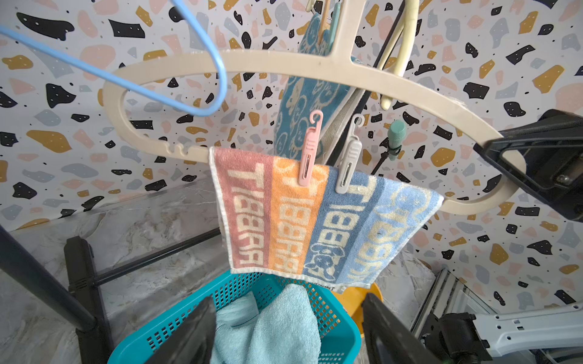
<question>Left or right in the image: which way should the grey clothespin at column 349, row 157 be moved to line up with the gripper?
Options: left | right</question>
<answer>left</answer>
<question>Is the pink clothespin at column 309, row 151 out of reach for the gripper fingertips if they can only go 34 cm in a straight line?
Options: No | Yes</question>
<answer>No</answer>
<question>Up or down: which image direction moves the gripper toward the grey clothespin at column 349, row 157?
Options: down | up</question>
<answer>up</answer>
